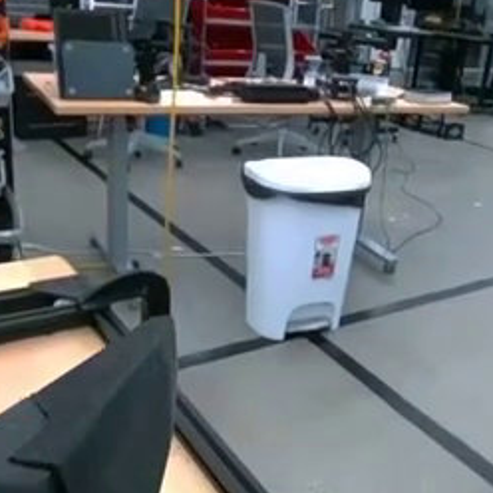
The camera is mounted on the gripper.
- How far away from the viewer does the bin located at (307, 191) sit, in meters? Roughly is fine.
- 2.05 meters.
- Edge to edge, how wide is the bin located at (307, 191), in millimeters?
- 367 millimeters.
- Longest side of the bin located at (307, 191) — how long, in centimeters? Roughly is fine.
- 62 centimeters.
